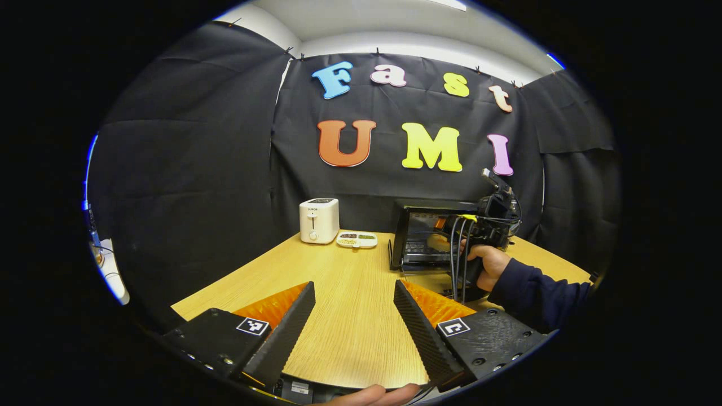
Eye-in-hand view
distance camera the wooden table at pixel (350, 338)
(Unit: millimetres)
193 millimeters
Estimate how far from the lens the white toaster at pixel (320, 220) is. (Unit: millimetres)
582 millimeters
Between pixel (342, 151) and pixel (374, 339), which is further from where the shot was taken?
pixel (342, 151)
